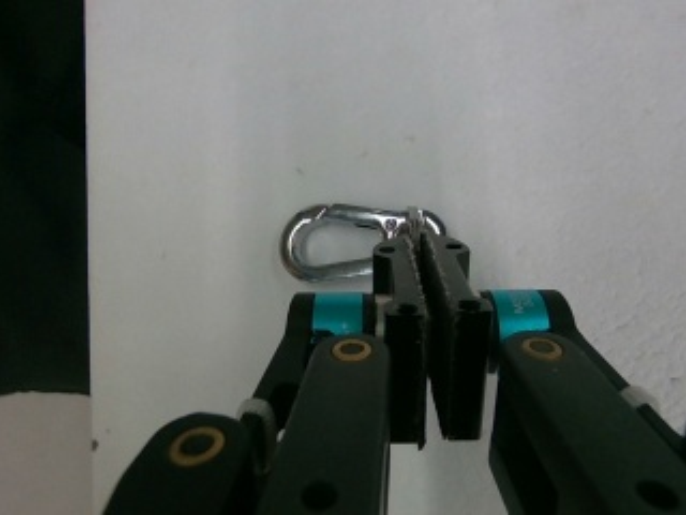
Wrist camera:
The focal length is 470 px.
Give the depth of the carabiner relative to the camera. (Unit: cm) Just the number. 14.1
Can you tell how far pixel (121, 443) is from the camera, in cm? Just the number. 14.8
